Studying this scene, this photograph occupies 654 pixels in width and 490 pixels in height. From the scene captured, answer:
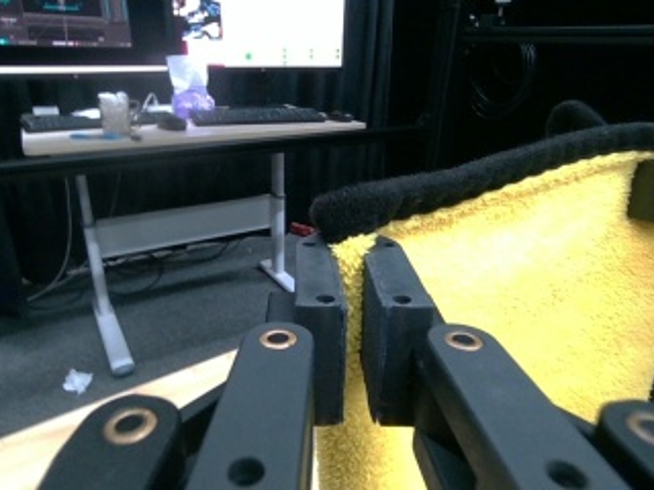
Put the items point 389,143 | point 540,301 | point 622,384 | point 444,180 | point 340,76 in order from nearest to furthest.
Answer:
point 444,180 → point 540,301 → point 622,384 → point 389,143 → point 340,76

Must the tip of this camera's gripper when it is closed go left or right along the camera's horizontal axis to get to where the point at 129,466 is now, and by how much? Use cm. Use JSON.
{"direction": "left", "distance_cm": 2.4}

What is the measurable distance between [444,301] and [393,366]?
0.060 metres

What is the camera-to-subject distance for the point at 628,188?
0.172 m

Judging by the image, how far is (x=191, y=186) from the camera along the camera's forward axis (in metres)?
2.019

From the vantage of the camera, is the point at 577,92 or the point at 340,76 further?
the point at 340,76

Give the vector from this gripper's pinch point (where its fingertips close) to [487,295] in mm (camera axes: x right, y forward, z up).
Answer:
(49, 32, -9)

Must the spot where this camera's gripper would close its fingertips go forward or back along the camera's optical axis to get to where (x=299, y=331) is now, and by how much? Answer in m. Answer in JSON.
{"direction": "back", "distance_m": 0.042}

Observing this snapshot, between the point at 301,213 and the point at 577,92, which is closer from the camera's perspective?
the point at 577,92

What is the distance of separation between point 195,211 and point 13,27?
79.9 cm

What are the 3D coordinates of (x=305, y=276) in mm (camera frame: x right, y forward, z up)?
(-4, 88, -6)

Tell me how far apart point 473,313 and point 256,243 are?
2.215 meters

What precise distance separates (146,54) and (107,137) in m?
0.486

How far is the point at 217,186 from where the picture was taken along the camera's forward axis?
6.865 ft

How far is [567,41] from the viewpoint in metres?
1.126

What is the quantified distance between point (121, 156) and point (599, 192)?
3.292ft

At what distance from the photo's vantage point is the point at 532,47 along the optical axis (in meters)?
1.332

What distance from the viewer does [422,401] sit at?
76mm

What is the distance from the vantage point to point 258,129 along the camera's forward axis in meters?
1.303

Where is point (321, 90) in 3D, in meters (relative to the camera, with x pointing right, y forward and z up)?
(-0.031, 2.345, 0.815)

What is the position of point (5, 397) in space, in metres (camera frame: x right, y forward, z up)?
(-0.954, 1.249, -0.451)

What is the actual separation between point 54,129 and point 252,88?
858 mm

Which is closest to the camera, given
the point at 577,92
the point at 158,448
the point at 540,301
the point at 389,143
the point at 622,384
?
the point at 158,448

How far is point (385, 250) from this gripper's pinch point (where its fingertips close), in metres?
0.019

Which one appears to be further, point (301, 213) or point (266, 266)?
point (301, 213)

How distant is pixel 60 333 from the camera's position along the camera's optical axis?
153.0 cm

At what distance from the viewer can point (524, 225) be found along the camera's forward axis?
0.499 feet
